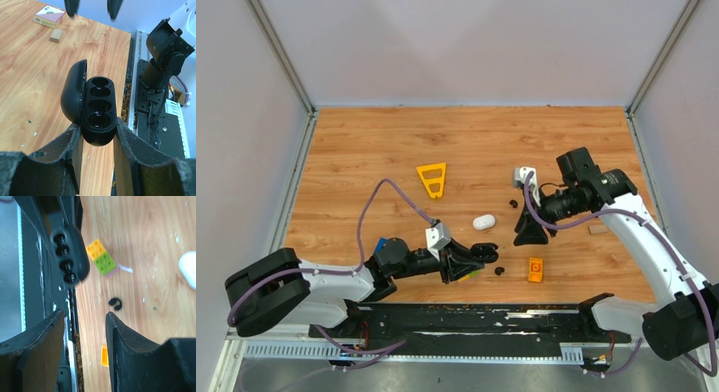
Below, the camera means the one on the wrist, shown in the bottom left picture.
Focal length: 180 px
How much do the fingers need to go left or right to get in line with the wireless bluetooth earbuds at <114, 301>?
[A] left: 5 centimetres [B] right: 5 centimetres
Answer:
[B] right: 5 centimetres
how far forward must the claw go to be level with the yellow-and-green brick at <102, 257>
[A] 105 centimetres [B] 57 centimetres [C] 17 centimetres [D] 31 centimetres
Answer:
[C] 17 centimetres
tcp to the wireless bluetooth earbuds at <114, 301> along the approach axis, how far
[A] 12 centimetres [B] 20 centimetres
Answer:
[A] 12 centimetres
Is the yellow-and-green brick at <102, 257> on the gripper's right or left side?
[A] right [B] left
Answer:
[A] right
